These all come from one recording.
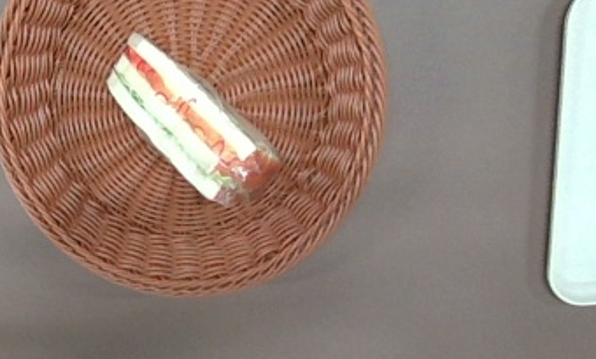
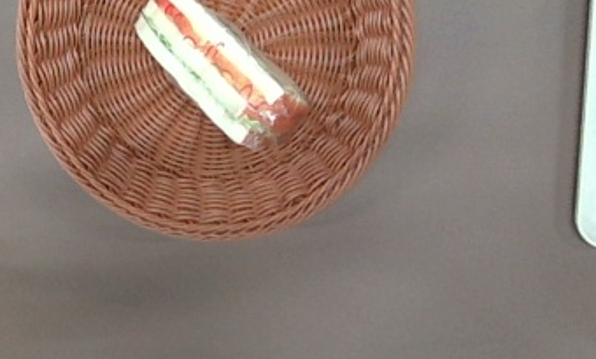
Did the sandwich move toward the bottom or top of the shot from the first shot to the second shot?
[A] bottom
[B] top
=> B
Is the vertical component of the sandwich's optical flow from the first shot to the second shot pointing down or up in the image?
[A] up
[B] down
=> A
